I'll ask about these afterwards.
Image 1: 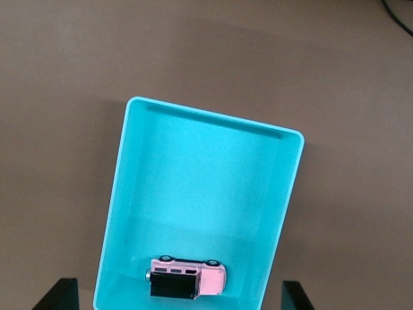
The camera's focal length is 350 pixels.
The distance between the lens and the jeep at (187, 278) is 21.5 inches.
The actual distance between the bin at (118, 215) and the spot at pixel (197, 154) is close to 6.2 inches.
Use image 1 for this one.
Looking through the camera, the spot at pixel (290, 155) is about 19.4 inches away.
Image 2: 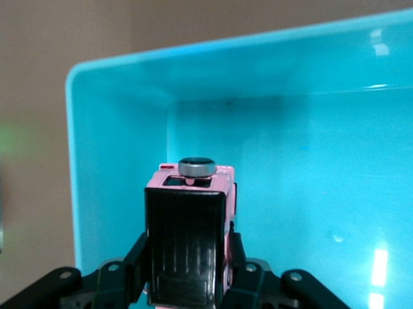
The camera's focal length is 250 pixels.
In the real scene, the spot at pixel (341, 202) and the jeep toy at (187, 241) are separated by 5.0 inches, point to point.
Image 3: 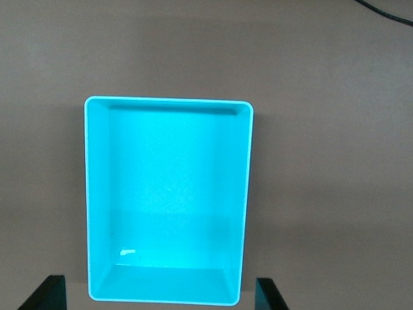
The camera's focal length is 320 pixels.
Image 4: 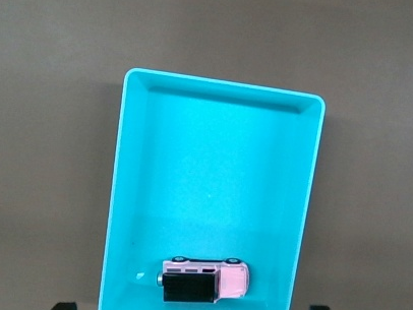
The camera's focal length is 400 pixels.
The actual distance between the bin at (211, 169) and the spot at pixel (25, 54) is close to 12.4 inches.
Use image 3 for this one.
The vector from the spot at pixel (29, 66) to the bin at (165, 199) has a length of 13.0 inches.
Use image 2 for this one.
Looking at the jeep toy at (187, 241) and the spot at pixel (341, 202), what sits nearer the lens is the jeep toy at (187, 241).
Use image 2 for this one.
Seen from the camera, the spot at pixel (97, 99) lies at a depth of 6.5 inches.
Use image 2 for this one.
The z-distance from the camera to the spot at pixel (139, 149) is 8.1 inches.
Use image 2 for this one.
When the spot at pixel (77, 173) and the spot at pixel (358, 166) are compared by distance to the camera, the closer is the spot at pixel (77, 173).
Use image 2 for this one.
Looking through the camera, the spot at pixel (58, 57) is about 11.5 inches away.
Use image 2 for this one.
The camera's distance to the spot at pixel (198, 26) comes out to 8.8 inches.
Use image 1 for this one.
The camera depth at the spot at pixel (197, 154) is 22.3 inches.
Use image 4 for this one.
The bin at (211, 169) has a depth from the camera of 22.7 inches.
